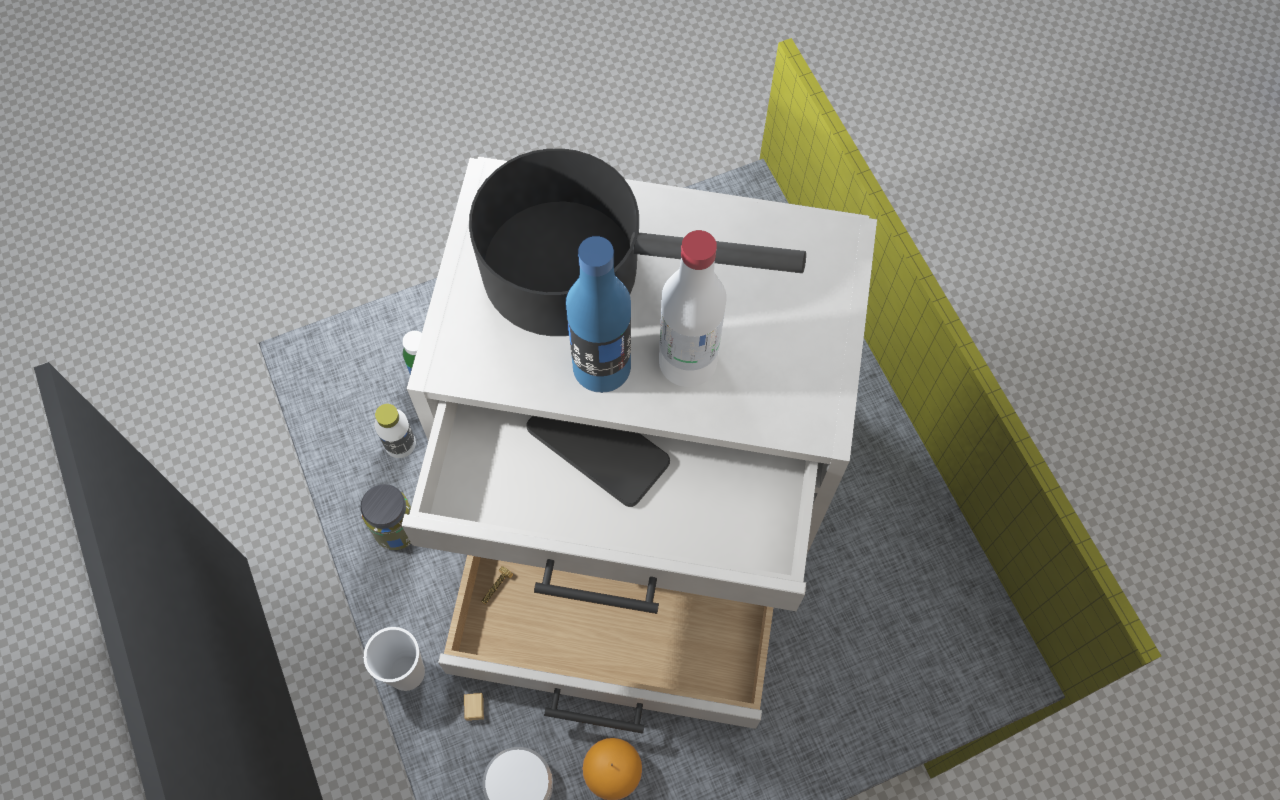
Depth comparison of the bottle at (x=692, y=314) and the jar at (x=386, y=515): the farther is the jar.
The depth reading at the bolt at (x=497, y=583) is 1.6 m.
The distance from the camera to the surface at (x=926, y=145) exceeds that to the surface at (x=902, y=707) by 1.3 m.
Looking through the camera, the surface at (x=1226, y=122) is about 2.9 m away.
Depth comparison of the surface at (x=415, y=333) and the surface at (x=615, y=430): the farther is the surface at (x=415, y=333).
